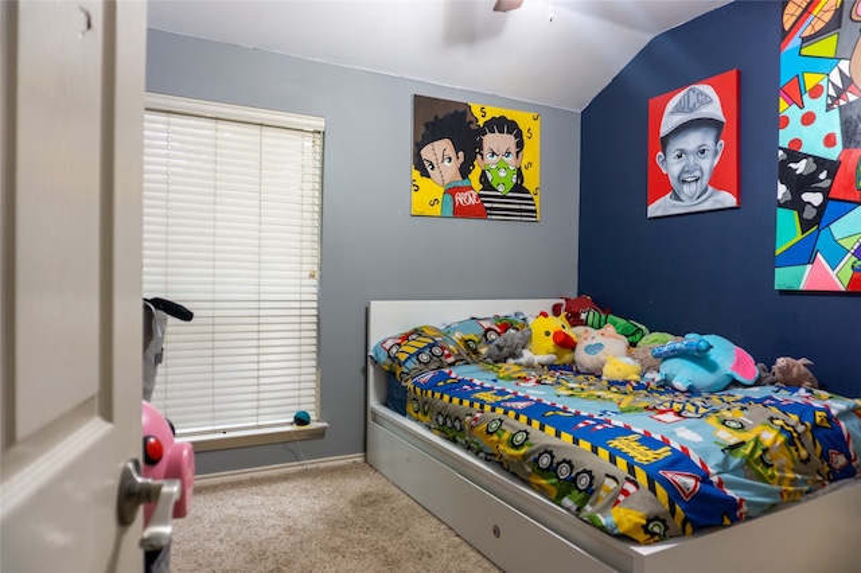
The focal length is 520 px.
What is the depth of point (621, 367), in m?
2.480
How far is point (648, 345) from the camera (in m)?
2.697
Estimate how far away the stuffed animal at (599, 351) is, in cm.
272.9
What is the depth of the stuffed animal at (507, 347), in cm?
285.4
